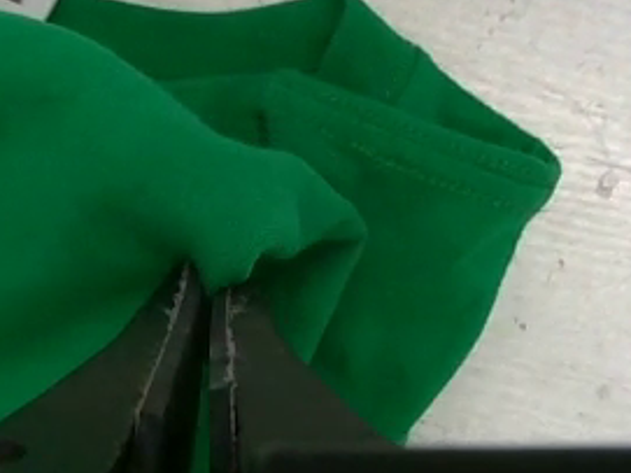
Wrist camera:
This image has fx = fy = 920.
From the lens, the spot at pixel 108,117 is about 16.8 centimetres away.
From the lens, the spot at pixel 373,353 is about 21.6 centimetres away.
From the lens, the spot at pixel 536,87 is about 22.3 centimetres away.
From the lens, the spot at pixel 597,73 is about 22.2 centimetres away.
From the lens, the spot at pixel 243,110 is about 22.3 centimetres away.
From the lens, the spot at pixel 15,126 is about 17.9 centimetres away.
